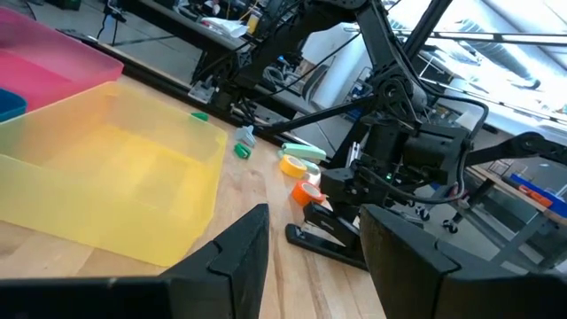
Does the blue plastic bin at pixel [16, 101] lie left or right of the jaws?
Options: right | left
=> left
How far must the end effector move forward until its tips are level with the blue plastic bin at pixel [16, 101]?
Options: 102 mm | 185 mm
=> 185 mm
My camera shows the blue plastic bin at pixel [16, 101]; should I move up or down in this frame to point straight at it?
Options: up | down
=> up
